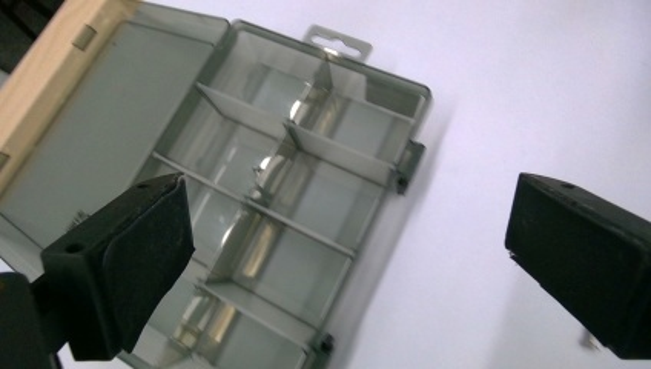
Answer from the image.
What's the camera's distance to pixel (323, 68)? [inches] Just the number.
Answer: 7.6
At what distance from the camera does pixel (157, 113) appear? [inches] Just the number.
Answer: 9.0
Report the depth value at pixel (367, 151). [inches] Just the number.
Answer: 8.5
Depth of pixel (94, 163) from the viewer? [inches] Just the number.
Answer: 9.0
depth of pixel (287, 202)
[inches] Just the number.
Answer: 8.4
